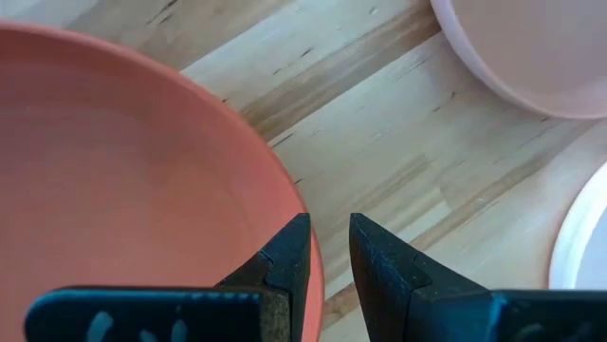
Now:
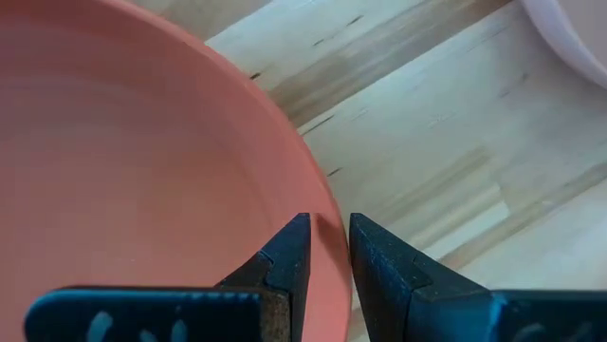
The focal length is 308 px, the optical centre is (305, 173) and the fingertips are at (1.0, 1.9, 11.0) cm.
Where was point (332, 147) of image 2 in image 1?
[296, 159]
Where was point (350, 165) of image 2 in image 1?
[312, 174]
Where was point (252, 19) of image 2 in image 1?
[219, 52]
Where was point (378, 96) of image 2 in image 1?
[330, 116]
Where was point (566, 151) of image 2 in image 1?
[492, 156]
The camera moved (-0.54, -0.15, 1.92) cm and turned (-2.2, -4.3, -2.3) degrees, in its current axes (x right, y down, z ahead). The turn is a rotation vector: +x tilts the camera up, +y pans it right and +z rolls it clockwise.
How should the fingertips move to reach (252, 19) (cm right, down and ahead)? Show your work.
Match in image 1: (219, 52)
Lens distortion: small
Without the rotation = (219, 52) rotated by (2.2, 4.3, 2.3) degrees = (247, 37)
Shift in y = 37 - 19 = 18 px
Pixels from centre = 37 - 173 = -136 px
Depth = (focal length * move down - pixels from centre * move ahead) / shift = (308 * (-0.15) - (-136) * 1.92) / 18 = (-46.2 - (-261.12)) / 18 = 214.92 / 18 = 11.9 cm
Right of the camera = (x - centre x) * depth / focal length = (252 - 305) * 11.9 / 308 = -2.0 cm
Down from the camera = (y - centre y) * depth / focal length = (19 - 173) * 11.9 / 308 = -6.0 cm
From the fingertips = (right, down, depth) - fingertips = (-2.0, -6.0, 11.9) - (1.0, 1.9, 11.0) = (-3.0, -7.9, 0.9) cm
Between the fingers? no
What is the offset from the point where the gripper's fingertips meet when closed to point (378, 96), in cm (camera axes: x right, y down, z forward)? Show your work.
Match in image 1: (330, 116)
Lens distortion: small
Without the rotation = (330, 116) rotated by (2.2, 4.3, 2.3) degrees = (356, 105)
Shift in x = 356 - 378 = -22 px
Pixels from centre = 356 - 305 = 51 px
Depth = (focal length * move right - pixels from centre * move ahead) / shift = (308 * (-0.54) - 51 * 1.92) / (-22) = (-166.32 - 97.92) / (-22) = -264.24 / (-22) = 12.0 cm
Right of the camera = (x - centre x) * depth / focal length = (378 - 305) * 12.0 / 308 = 2.8 cm
Down from the camera = (y - centre y) * depth / focal length = (96 - 173) * 12.0 / 308 = -3.0 cm
From the fingertips = (right, down, depth) - fingertips = (2.8, -3.0, 12.0) - (1.0, 1.9, 11.0) = (1.8, -4.9, 1.0) cm
Between the fingers? no
